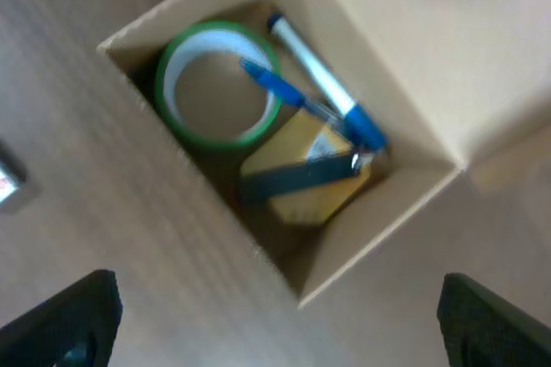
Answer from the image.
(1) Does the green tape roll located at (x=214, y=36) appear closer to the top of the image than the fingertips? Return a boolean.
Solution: True
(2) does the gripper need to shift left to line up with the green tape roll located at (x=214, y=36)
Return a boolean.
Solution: True
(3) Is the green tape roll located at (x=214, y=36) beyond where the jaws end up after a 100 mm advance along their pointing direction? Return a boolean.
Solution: True
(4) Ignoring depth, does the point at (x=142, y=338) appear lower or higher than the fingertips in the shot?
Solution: Lower
